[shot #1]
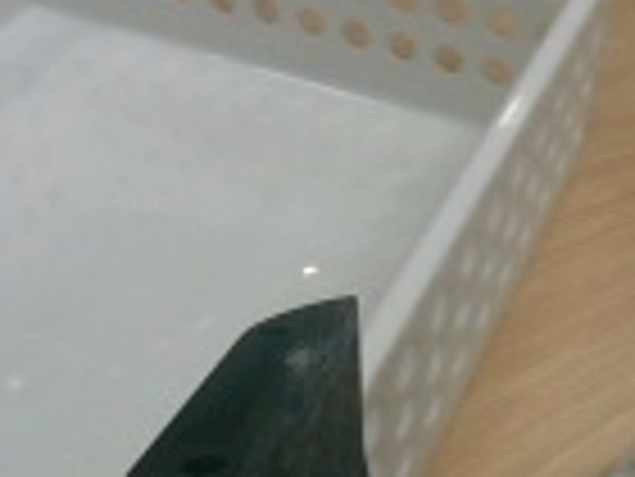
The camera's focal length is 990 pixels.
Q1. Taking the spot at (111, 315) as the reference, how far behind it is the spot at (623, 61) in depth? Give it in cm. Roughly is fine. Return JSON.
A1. {"result_cm": 7}

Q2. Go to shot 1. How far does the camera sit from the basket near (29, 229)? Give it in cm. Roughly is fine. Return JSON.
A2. {"result_cm": 29}

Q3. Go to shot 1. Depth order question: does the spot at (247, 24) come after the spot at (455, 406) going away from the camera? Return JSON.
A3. {"result": true}

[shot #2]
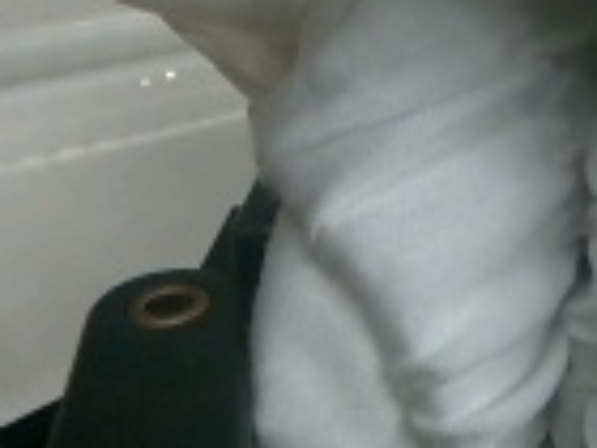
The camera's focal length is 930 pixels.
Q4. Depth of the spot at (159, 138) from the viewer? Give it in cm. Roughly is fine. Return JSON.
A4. {"result_cm": 29}

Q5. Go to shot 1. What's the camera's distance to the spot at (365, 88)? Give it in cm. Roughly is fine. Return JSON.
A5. {"result_cm": 32}

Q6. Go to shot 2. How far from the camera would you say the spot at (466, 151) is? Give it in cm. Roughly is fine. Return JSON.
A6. {"result_cm": 7}

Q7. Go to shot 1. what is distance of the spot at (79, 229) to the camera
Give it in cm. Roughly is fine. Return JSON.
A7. {"result_cm": 28}

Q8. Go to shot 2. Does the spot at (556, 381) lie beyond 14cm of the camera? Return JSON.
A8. {"result": false}

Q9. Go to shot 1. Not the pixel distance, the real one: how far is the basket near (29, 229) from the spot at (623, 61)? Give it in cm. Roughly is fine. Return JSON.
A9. {"result_cm": 19}

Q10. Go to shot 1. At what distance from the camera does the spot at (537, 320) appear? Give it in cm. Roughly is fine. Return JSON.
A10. {"result_cm": 25}

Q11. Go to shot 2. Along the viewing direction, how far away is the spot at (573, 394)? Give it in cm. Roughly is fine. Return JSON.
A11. {"result_cm": 7}

